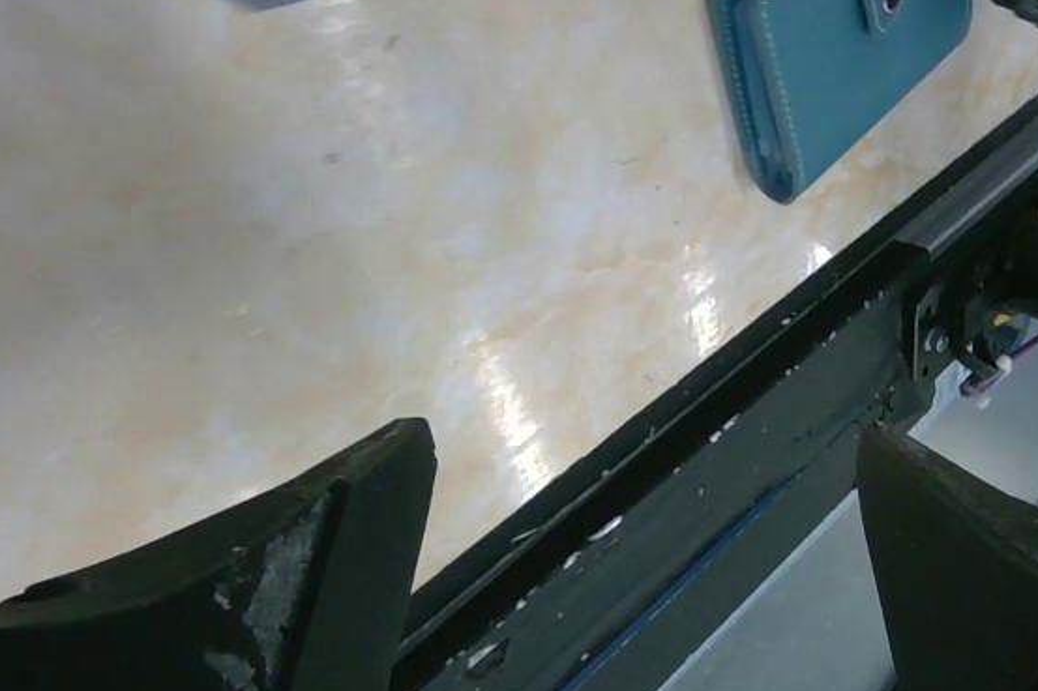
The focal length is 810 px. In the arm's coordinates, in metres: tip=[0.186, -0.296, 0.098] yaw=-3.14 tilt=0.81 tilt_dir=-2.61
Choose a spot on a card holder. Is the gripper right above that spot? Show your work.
Card holder: pixel (844, 2)
Going straight down, the gripper lands at: (407, 294)
Error right in the image: about 0.143 m
Error up in the image: about 0.063 m
Image right, in the arm's axes = (cos(yaw), sin(yaw)) = (cos(-3.14), sin(-3.14)) = (-1.000, -0.002)
Image up, in the arm's axes = (-sin(yaw), cos(yaw)) = (0.002, -1.000)
Move = error right * image right + error up * image up = 0.143 * (-1.000, -0.002) + 0.063 * (0.002, -1.000) = (-0.143, -0.063) m
New position = tip + move = (0.186, -0.296) + (-0.143, -0.063) = (0.043, -0.359) m
Distance to move = sqrt((-0.143)^2 + (-0.063)^2) = 0.156 m
Lined up (within 0.02 m)? 0.156 >= 0.02, so no
